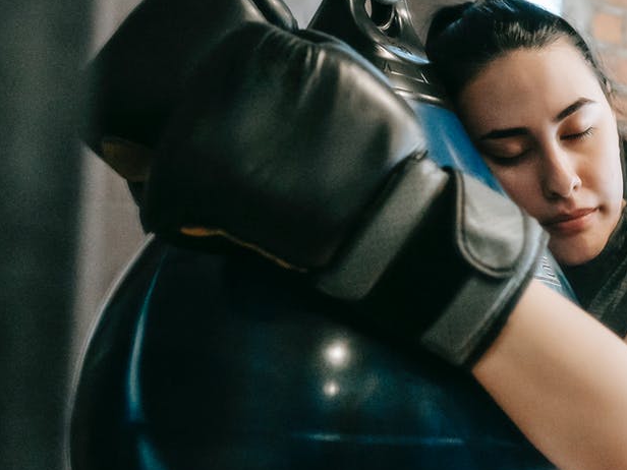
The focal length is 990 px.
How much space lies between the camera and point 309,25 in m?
0.79

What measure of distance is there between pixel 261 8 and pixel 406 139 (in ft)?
0.70

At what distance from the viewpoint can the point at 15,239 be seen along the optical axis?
1243 mm

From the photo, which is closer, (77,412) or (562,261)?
(77,412)

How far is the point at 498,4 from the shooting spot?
3.38ft

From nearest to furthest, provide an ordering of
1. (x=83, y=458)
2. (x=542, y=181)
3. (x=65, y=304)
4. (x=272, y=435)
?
(x=272, y=435), (x=83, y=458), (x=542, y=181), (x=65, y=304)

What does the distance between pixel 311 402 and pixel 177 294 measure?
0.39 ft

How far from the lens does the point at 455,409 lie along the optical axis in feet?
1.95

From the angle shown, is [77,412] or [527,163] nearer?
[77,412]

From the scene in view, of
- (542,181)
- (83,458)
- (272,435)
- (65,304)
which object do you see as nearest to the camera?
(272,435)

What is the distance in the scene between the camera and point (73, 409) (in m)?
0.73

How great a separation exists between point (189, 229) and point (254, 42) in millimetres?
120

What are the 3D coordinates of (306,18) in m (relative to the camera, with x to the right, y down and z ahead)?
(-0.01, -0.31, 1.43)

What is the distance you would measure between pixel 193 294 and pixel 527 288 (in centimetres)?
21

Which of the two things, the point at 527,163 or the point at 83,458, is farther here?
the point at 527,163

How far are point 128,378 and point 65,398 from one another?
65 cm

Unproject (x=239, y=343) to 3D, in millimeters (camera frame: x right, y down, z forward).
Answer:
(-43, 64, 593)

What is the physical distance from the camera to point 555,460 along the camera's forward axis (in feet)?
1.97

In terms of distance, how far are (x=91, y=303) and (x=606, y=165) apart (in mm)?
668

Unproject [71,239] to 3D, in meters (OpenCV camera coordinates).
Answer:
(-0.30, 0.01, 1.28)

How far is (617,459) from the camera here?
1.95ft

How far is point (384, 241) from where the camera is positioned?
0.58m

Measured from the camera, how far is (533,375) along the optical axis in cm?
58
